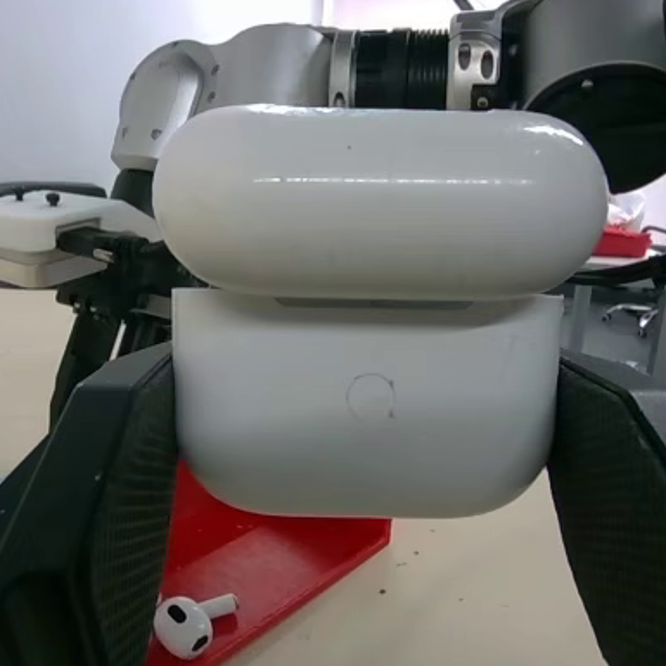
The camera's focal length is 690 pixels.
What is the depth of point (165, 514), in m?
0.085
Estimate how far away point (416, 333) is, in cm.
8.3
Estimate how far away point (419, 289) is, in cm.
7.8
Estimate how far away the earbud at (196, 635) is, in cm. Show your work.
Real size: about 1.6 cm
Edges: (195, 601), (198, 656)
Size in the image = sqrt((198 - 195)^2 + (656 - 601)^2) = 55 px
Distance from the camera = focal length * real size / size in the image = 690 * 1.6 / 55 = 20.1 cm
